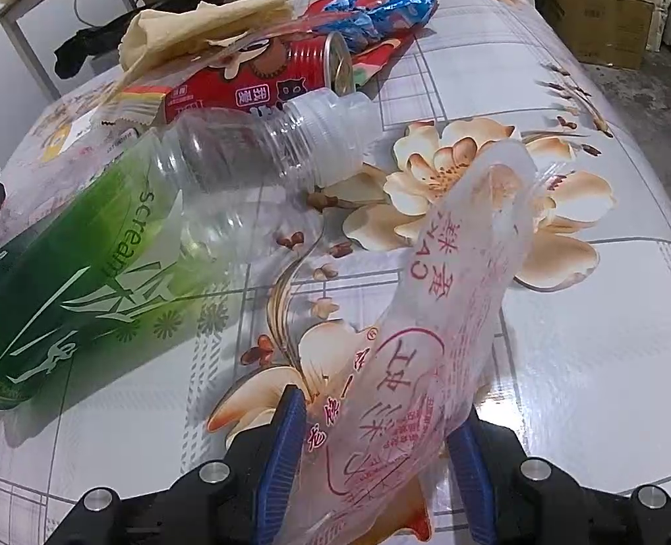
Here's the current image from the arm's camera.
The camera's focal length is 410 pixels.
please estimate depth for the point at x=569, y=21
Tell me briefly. In camera coordinates, the point at x=569, y=21 has a depth of 38.3 inches.
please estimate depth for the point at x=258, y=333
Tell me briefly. In camera coordinates, the point at x=258, y=333 has a depth of 6.2 inches.
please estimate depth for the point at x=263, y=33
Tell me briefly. In camera coordinates, the point at x=263, y=33 has a depth of 6.9 inches.
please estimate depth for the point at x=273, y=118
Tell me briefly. In camera coordinates, the point at x=273, y=118 has a depth of 5.8 inches.
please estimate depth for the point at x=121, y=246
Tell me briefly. In camera coordinates, the point at x=121, y=246 has a depth of 5.0 inches.
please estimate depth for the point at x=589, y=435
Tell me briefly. In camera coordinates, the point at x=589, y=435 has a depth of 4.1 inches.
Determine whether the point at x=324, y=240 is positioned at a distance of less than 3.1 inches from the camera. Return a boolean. False
